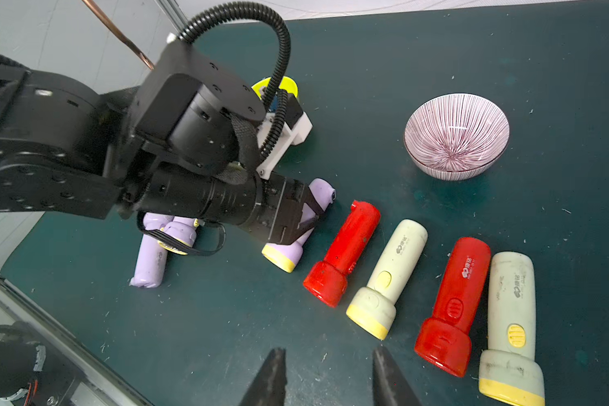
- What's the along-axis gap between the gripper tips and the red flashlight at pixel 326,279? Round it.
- About 18 cm along the axis.
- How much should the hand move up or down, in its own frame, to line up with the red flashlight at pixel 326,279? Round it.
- It's 11 cm down.
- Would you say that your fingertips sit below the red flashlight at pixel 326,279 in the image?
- Yes.
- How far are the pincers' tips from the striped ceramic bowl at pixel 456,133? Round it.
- Approximately 36 cm.
